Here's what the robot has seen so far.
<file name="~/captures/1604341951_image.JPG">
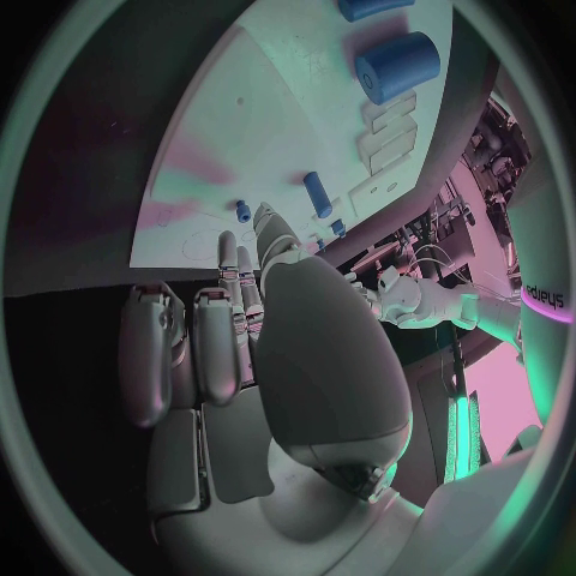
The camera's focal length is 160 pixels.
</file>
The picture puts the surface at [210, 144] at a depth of 0.093 m.
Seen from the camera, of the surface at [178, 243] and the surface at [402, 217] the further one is the surface at [402, 217].
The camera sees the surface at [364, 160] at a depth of 0.158 m.
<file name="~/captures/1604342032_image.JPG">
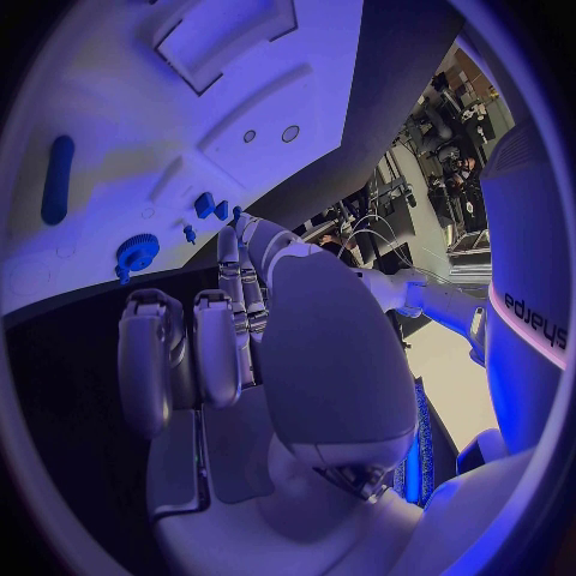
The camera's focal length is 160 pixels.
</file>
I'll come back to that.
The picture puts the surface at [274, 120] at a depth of 0.123 m.
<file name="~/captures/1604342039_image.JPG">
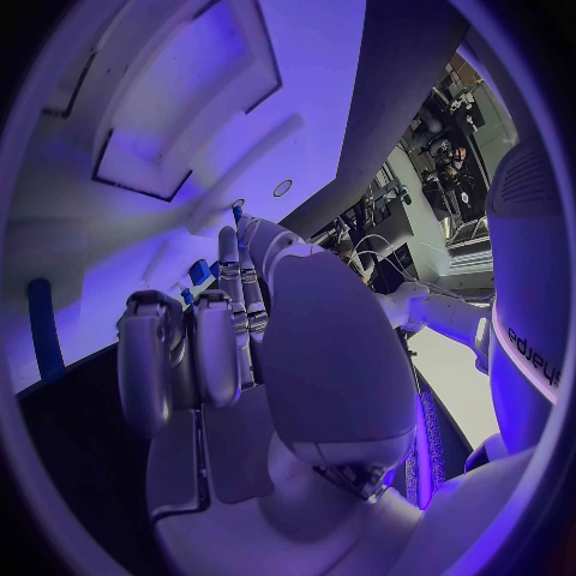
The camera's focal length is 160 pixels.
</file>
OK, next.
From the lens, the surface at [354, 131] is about 0.139 m away.
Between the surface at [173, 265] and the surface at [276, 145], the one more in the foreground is the surface at [276, 145].
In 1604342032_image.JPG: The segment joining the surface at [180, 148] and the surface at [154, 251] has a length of 0.131 m.
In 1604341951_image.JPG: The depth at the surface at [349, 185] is 0.206 m.
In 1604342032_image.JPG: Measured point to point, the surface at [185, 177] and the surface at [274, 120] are 0.097 m apart.
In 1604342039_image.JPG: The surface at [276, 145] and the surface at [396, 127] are 0.231 m apart.
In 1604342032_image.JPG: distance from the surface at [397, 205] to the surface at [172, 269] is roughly 1.655 m
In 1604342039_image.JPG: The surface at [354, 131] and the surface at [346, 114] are 0.046 m apart.
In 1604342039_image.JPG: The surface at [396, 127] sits 0.169 m from the camera.
